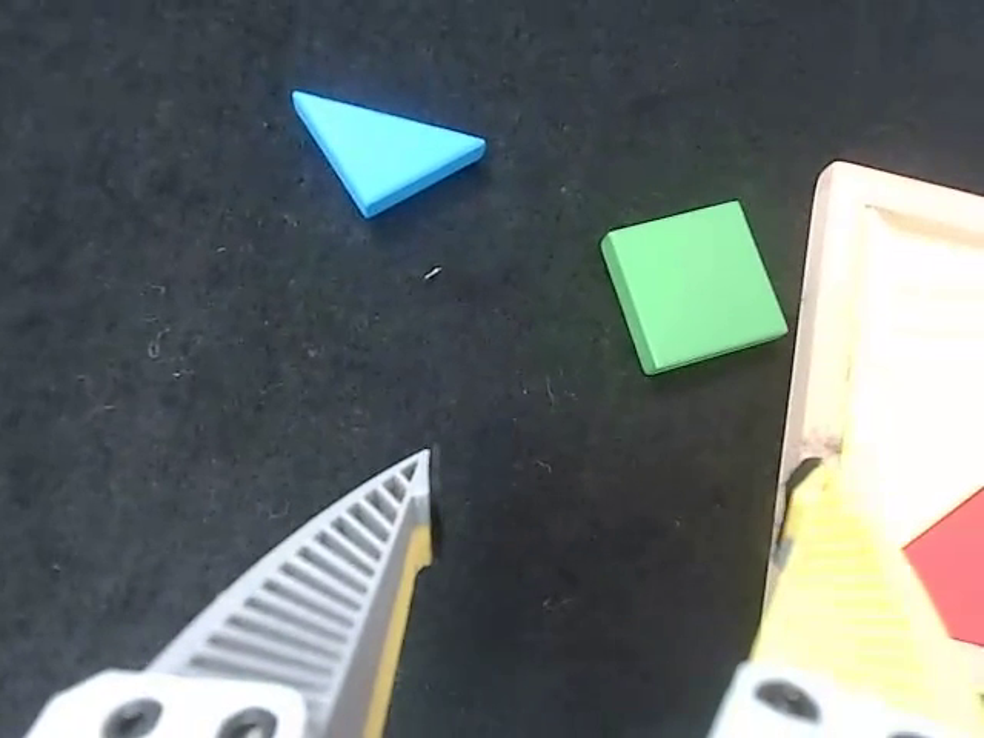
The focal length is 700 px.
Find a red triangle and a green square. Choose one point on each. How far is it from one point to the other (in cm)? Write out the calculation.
Red triangle: at (944, 554), depth ≈ 16.2 cm
Green square: at (695, 292), depth ≈ 16.6 cm
Gap across the image ≈ 8.3 cm
Depth gap = 16.6 - 16.2 = 0.4 cm
Total distance = sqrt(gap across the image^2 + depth gap^2) = sqrt(8.3^2 + 0.4^2) = 8.3 cm
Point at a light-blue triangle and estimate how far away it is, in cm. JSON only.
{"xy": [385, 157], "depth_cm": 16.7}
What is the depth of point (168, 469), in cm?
15.2
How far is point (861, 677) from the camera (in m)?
0.082
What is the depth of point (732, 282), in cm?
16.8
